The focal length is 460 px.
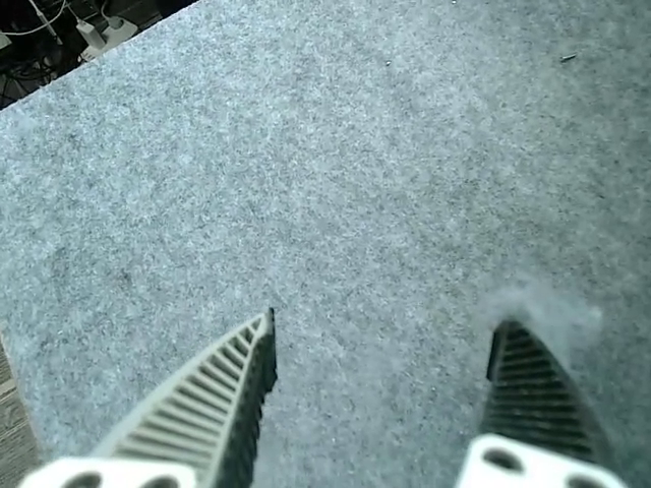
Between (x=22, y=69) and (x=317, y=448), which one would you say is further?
(x=22, y=69)

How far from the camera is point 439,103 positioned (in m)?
0.237

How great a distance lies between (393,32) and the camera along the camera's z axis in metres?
0.249

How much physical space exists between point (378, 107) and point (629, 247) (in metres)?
0.137

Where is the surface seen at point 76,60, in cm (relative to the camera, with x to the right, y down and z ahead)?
(-60.0, -45.4, 116.4)

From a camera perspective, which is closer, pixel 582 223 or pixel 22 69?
pixel 582 223

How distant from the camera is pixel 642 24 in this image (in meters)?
0.236

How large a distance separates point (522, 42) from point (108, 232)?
234mm

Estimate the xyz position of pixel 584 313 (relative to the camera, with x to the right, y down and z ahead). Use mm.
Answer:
(123, 33, 214)

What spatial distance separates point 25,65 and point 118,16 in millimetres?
263

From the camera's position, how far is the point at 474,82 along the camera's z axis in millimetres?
237

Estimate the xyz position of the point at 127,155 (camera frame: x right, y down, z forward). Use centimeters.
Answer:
(-10.1, -4.6, 24.7)

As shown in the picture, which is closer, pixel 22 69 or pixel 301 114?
pixel 301 114

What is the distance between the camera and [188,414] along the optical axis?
9.1 cm

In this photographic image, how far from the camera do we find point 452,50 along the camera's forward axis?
242mm

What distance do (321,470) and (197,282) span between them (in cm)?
10.5

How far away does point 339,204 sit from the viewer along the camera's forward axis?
0.755 ft

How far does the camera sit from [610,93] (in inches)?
9.08

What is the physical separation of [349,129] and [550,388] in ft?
0.568

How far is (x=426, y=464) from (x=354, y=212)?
0.119m

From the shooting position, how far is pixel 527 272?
0.716 feet
